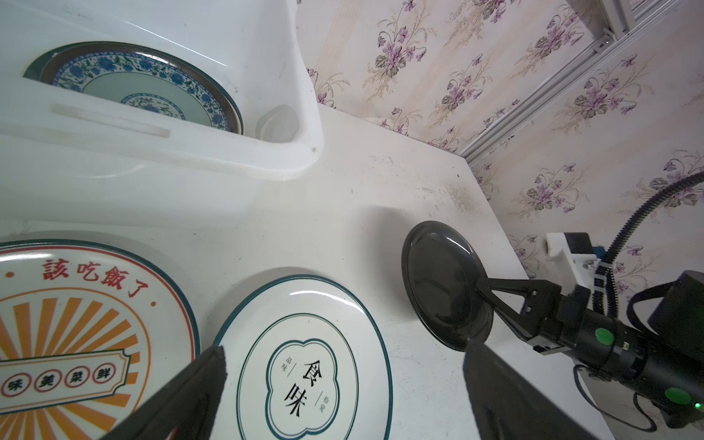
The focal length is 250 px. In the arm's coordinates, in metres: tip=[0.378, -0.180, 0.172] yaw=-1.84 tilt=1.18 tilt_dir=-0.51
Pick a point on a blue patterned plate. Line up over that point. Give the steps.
Blue patterned plate: pixel (133, 75)
Going straight down, the gripper lands at: (249, 391)
Offset right in the picture: about -0.182 m
Offset up in the picture: about 0.255 m
Picture right, in the arm's axes = (cos(yaw), sin(yaw)) = (cos(-1.84), sin(-1.84)) = (-0.266, -0.964)
Picture up, in the arm's axes = (-sin(yaw), cos(yaw)) = (0.964, -0.266)
Move = offset right * picture right + offset up * picture up = -0.182 * (-0.266, -0.964) + 0.255 * (0.964, -0.266) = (0.294, 0.108) m
Target = tip + move = (0.378, -0.180) + (0.294, 0.108) = (0.672, -0.072) m
Length of the move = sqrt(0.294^2 + 0.108^2) = 0.313 m
Lined up before the move (within 0.02 m)? 0.313 >= 0.02, so no
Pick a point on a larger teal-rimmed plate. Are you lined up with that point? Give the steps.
Larger teal-rimmed plate: pixel (309, 369)
Going straight down, the gripper lands at: (249, 391)
Offset right in the picture: about 0.052 m
Offset up in the picture: about 0.018 m
Picture right, in the arm's axes = (cos(yaw), sin(yaw)) = (cos(-1.84), sin(-1.84)) = (-0.266, -0.964)
Picture up, in the arm's axes = (-sin(yaw), cos(yaw)) = (0.964, -0.266)
Move = offset right * picture right + offset up * picture up = 0.052 * (-0.266, -0.964) + 0.018 * (0.964, -0.266) = (0.004, -0.055) m
Target = tip + move = (0.378, -0.180) + (0.004, -0.055) = (0.382, -0.235) m
Length of the move = sqrt(0.004^2 + (-0.055)^2) = 0.055 m
Lined up (within 0.02 m)? 0.055 >= 0.02, so no
